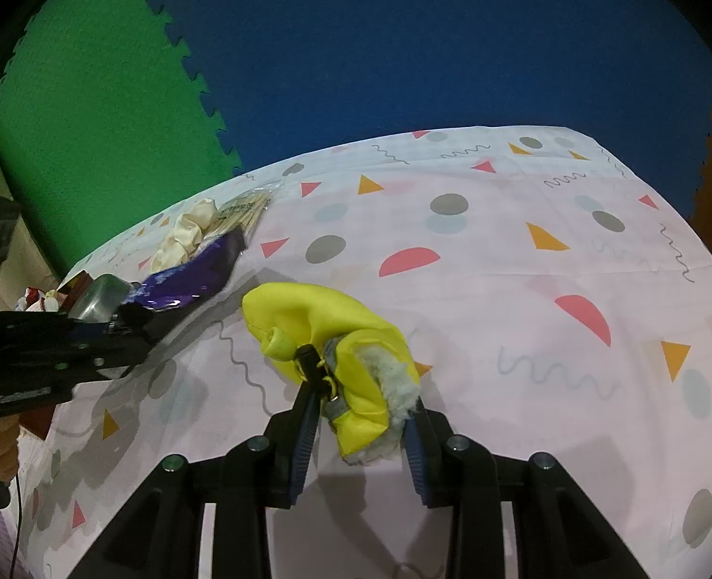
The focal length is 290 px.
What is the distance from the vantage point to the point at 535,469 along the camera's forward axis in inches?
2.26

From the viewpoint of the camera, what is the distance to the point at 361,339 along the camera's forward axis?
0.10 meters

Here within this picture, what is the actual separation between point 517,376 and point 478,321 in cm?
3.6

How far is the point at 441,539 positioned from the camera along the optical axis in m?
0.07

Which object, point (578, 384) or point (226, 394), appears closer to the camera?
point (578, 384)

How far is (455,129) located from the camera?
342 mm

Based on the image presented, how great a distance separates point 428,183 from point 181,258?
0.24 meters

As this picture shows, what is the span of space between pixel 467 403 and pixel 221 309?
17.4 cm

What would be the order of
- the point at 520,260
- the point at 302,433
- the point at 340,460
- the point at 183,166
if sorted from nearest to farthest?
the point at 302,433 < the point at 340,460 < the point at 520,260 < the point at 183,166

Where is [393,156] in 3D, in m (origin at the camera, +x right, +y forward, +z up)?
(0.044, 0.316, 0.157)

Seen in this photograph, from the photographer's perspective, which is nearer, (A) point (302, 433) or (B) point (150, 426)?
(A) point (302, 433)

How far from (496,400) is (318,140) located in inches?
15.95

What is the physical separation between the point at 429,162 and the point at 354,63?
0.613ft

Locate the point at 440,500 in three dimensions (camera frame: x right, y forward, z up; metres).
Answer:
(0.022, 0.060, -0.055)

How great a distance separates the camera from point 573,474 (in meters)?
0.07

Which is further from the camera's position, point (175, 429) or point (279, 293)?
point (175, 429)

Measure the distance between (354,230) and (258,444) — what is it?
7.02 inches

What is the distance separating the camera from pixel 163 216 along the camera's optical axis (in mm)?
429

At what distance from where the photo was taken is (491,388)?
0.11 m

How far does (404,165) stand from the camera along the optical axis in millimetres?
292

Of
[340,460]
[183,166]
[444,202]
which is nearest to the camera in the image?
[340,460]

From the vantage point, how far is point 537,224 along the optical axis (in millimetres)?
180

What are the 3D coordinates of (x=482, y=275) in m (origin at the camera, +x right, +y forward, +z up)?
(0.074, 0.159, 0.009)
